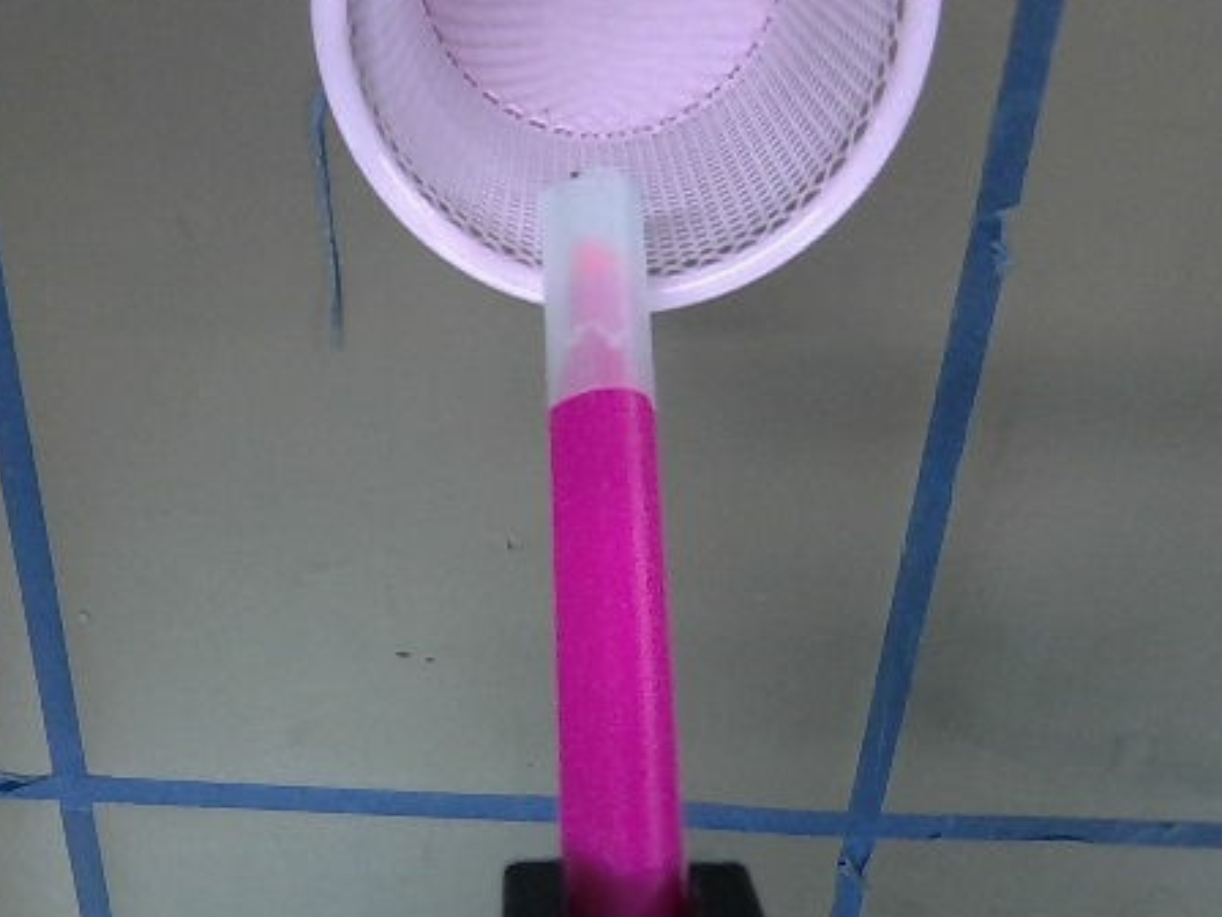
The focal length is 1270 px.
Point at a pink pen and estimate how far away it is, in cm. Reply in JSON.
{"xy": [615, 645], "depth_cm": 15.7}
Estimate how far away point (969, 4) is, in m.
0.272
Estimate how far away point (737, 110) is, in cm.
25.5
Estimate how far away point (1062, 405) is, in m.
0.318
